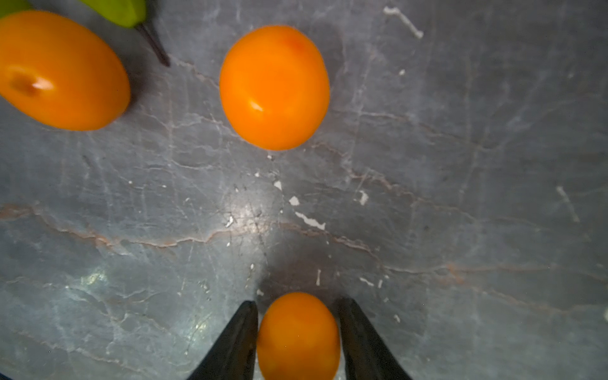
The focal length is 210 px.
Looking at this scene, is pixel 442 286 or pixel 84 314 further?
pixel 84 314

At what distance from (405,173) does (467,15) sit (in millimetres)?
50

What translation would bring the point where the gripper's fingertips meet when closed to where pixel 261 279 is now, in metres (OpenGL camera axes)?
(-0.018, 0.012, -0.003)

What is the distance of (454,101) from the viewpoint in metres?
0.07

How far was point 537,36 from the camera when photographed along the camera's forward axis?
6.8 centimetres

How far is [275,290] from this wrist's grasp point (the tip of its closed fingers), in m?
0.01

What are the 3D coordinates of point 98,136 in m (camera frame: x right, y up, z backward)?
(-0.088, 0.021, -0.093)

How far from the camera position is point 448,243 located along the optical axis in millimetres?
85

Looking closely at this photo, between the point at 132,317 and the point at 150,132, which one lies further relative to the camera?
the point at 132,317

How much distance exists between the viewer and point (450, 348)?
9.4 cm

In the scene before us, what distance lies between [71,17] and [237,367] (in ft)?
0.45

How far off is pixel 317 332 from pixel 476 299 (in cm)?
6.9

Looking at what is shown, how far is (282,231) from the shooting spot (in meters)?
0.09

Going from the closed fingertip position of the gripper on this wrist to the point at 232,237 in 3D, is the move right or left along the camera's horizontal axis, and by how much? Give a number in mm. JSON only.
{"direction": "left", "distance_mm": 30}

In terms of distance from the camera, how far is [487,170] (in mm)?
78

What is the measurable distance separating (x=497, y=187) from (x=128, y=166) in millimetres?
150

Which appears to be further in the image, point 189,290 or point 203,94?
point 189,290

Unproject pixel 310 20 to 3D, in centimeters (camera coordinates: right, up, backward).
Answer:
(0.4, 5.5, -7.4)

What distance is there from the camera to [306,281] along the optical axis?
3.77 inches

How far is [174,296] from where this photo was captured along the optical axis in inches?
4.19

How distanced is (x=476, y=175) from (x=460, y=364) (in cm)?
8.0

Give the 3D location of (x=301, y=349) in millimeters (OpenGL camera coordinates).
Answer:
(1, -50, -71)

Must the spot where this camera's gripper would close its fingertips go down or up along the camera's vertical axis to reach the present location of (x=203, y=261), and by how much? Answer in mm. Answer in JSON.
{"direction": "up", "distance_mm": 19}

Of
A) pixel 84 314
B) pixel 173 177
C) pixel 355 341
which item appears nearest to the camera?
pixel 355 341

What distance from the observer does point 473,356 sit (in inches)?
3.68

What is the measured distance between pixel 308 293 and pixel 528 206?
0.298 ft

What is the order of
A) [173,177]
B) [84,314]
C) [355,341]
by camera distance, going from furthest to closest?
[84,314] → [173,177] → [355,341]
